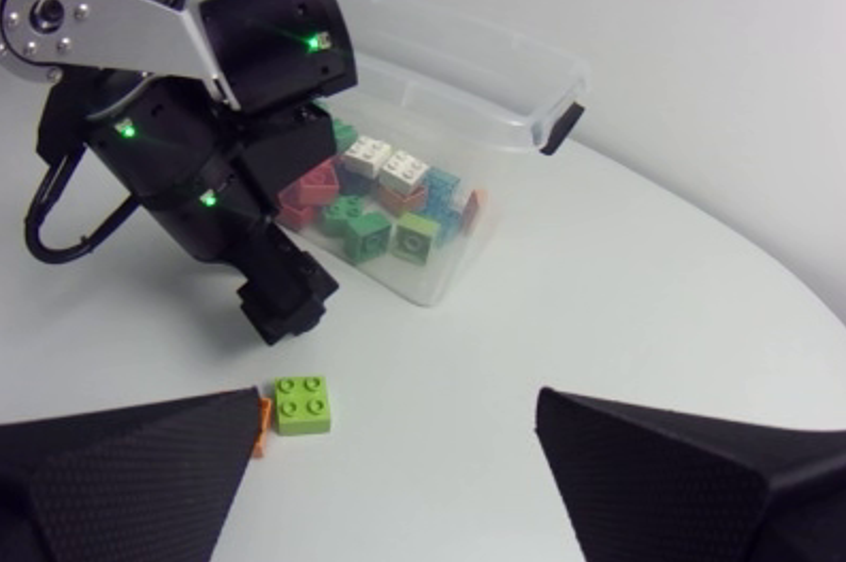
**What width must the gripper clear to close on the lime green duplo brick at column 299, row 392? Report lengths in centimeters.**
About 3 centimeters.

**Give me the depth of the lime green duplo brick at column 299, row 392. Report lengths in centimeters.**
About 28 centimeters.

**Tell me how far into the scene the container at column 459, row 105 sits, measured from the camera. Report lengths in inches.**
About 9 inches.

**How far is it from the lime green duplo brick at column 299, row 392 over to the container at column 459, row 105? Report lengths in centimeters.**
About 19 centimeters.

